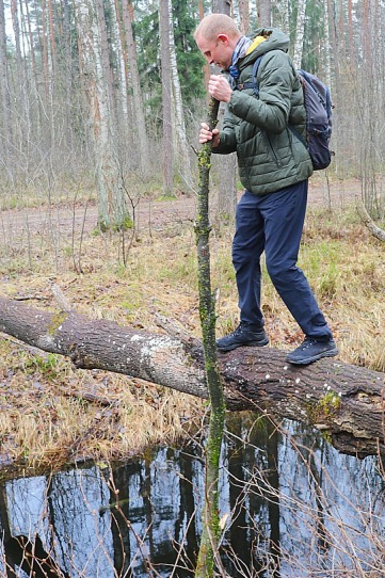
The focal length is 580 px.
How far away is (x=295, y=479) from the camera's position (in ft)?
16.4

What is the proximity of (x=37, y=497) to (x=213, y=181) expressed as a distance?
28.7 feet

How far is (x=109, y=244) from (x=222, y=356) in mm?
6191

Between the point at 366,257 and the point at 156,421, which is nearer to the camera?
the point at 156,421

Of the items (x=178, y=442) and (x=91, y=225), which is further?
(x=91, y=225)

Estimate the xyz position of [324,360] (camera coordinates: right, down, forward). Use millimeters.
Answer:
(714, 389, 3152)

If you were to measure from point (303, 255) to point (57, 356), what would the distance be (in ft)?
13.9

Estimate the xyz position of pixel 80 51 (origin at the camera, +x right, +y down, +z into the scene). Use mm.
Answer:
(-1748, -3702, 8910)

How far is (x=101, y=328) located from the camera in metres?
4.00

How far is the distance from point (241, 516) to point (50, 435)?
2.11 metres

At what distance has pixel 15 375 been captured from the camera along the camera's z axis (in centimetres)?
619

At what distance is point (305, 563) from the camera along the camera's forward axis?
145 inches

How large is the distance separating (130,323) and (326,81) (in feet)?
69.9

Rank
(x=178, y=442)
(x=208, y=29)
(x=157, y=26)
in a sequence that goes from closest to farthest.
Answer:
(x=208, y=29)
(x=178, y=442)
(x=157, y=26)

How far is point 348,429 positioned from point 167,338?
1265 millimetres

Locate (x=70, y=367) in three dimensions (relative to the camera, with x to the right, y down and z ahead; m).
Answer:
(-1.35, 0.87, 6.35)

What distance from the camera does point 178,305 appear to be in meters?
7.45

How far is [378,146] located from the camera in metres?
10.0

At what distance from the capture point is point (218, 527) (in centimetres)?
262

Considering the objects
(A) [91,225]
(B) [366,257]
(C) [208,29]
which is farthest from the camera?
(A) [91,225]

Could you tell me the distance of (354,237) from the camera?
989 cm

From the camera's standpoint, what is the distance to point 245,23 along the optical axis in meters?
18.5
